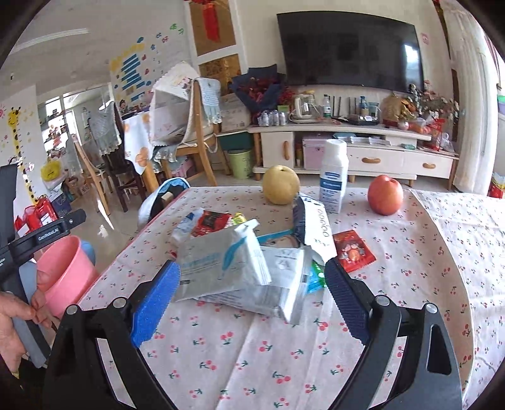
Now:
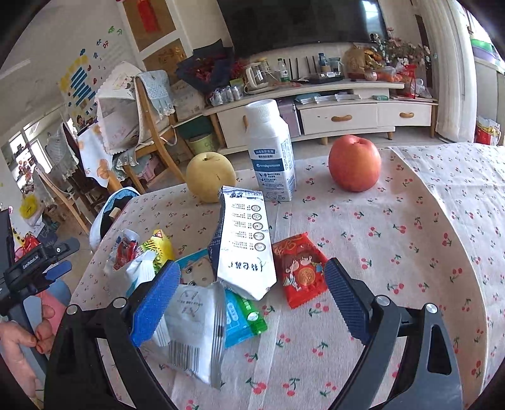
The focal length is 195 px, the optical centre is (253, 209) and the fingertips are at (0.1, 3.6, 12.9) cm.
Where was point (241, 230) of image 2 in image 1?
[315, 221]
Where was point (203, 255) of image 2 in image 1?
[283, 235]
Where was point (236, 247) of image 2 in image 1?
[314, 230]
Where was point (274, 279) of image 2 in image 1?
[335, 254]
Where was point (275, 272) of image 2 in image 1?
[336, 250]
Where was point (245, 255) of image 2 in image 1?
[318, 236]
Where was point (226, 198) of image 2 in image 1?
[303, 200]
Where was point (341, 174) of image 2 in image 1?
[375, 201]
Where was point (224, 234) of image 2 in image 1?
[306, 220]
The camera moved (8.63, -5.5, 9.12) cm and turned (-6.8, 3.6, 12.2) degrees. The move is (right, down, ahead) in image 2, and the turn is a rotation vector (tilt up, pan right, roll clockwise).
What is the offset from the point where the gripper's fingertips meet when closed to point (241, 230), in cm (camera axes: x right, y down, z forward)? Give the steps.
Match in image 1: (315, 221)
Lens distortion: small
With the camera's turn undone = (315, 221) rotated by (6.8, -3.6, -12.2) degrees = (301, 186)
Disparity in x = 301 − 241 = 60 px
Pixels from centre = 301 − 253 = 48 px
Depth = (focal length × move right − pixels from centre × move ahead) / disparity = (195 × 8.63 − 48 × 9.12) / 60 = (1682.85 − 437.76) / 60 = 1245.09 / 60 = 20.8 cm
Right of the camera = (x − centre x) × depth / focal length = (241 − 253) × 20.8 / 195 = -1.3 cm
Down from the camera = (y − centre y) × depth / focal length = (230 − 209) × 20.8 / 195 = 2.2 cm
From the fingertips = (right, down, depth) − fingertips = (-1.3, 2.2, 20.8) − (0.1, 3.6, 12.9) = (-1.4, -1.4, 7.9) cm
Is that point where the fingertips would close? no
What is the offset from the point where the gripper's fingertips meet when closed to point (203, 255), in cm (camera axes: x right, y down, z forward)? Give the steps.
Match in image 1: (283, 235)
Lens distortion: small
With the camera's turn undone = (283, 235) rotated by (6.8, -3.6, -12.2) degrees = (273, 206)
Disparity in x = 273 − 203 = 70 px
Pixels from centre = 273 − 253 = 20 px
Depth = (focal length × move right − pixels from centre × move ahead) / disparity = (195 × 8.63 − 20 × 9.12) / 70 = (1682.85 − 182.4) / 70 = 1500.45 / 70 = 21.4 cm
Right of the camera ≈ -5.8 cm
Down from the camera ≈ 5.4 cm
From the fingertips = (right, down, depth) − fingertips = (-5.8, 5.4, 21.4) − (0.1, 3.6, 12.9) = (-5.9, 1.8, 8.5) cm
Is that point where the fingertips would close? no
